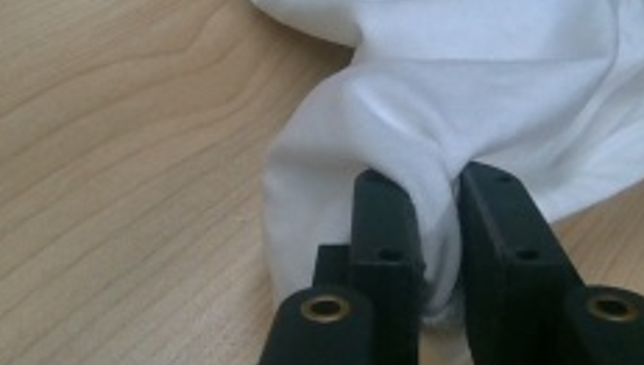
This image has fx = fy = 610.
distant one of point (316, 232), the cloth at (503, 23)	The cloth at (503, 23)
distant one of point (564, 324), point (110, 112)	Point (110, 112)
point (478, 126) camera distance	0.11 m
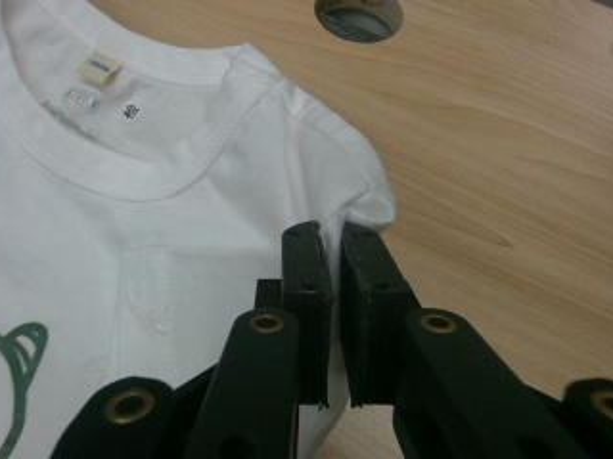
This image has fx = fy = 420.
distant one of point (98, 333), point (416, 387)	Point (98, 333)
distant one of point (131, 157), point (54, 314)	Point (131, 157)
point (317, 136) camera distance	0.13 m
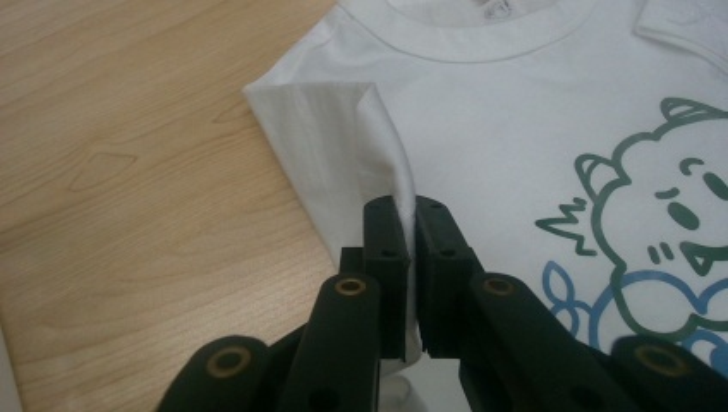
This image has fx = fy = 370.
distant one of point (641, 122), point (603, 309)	Point (641, 122)
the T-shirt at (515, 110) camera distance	0.17 m
